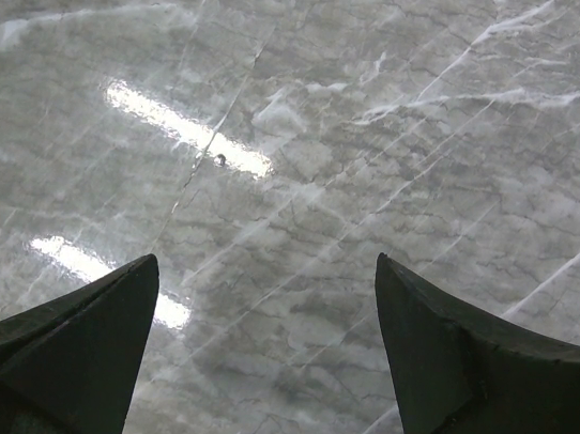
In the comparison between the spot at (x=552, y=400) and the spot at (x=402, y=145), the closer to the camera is the spot at (x=552, y=400).
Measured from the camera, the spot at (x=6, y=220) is 195 millimeters away.
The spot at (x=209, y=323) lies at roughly 193 millimeters from the camera.
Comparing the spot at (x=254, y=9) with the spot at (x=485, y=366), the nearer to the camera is the spot at (x=485, y=366).
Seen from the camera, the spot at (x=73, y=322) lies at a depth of 88 millimeters.
